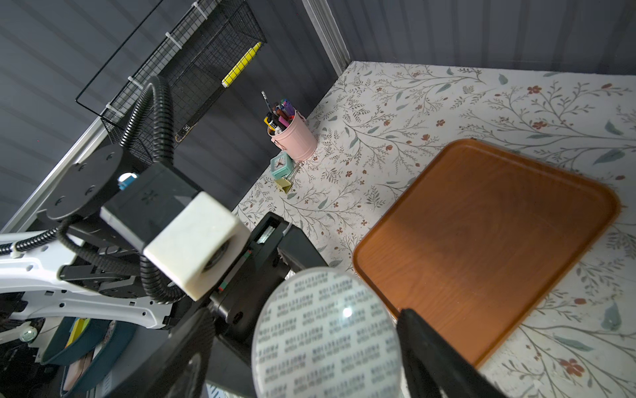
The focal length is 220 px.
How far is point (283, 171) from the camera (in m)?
0.644
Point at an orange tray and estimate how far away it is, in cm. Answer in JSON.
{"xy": [495, 221], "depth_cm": 33.1}
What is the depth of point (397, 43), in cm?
58.1
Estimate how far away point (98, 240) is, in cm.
14.0
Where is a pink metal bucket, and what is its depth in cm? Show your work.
Position in the image: (296, 141)
Endpoints: (286, 128), (311, 154)
Size in the image = √((311 - 286)² + (154 - 128)²) = 36 px
Physical size ≈ 10.3 cm
Distance = focal length · physical size / size in the image = 220 · 10.3 / 36 = 62.9 cm
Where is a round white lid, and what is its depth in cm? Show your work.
Position in the image: (325, 344)
Endpoints: (254, 332), (396, 332)
Size in the image = 396 - 254 = 142 px
Physical size ≈ 5.1 cm
Distance = focal length · physical size / size in the image = 220 · 5.1 / 142 = 7.9 cm
